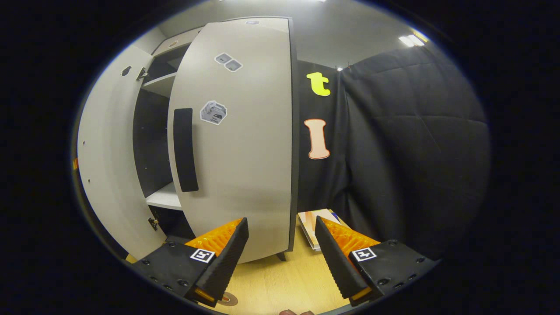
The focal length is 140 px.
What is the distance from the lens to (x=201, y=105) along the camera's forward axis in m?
0.206

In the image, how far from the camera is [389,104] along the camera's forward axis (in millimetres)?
591

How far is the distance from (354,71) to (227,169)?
1.234 meters

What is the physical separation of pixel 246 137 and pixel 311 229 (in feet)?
1.753

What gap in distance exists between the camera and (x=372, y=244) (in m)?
0.072

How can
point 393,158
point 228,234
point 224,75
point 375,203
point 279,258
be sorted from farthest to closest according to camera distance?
point 375,203, point 393,158, point 279,258, point 224,75, point 228,234

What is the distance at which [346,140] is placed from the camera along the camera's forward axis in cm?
98.6

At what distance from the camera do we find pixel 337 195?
1.021 metres

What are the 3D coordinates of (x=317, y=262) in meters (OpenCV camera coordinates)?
(0.156, 0.493, 0.425)

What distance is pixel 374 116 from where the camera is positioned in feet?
2.402

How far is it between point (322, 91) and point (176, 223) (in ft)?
4.548

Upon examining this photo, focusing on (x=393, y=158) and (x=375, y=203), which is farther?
(x=375, y=203)

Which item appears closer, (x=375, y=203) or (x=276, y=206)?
(x=276, y=206)

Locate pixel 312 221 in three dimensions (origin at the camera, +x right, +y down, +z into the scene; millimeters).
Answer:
(158, 340, 617)

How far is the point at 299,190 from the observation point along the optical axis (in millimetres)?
921

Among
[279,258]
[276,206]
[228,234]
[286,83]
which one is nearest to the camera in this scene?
[228,234]

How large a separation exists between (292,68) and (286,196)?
36.2cm

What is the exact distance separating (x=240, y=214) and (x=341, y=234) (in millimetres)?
243

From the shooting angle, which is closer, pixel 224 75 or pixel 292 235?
pixel 224 75

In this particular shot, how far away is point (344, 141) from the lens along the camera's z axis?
0.990 m

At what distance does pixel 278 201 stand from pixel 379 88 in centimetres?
98.6

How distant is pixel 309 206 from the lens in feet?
3.229

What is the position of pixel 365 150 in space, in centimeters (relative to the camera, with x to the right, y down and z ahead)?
(58.4, -7.9, 82.9)
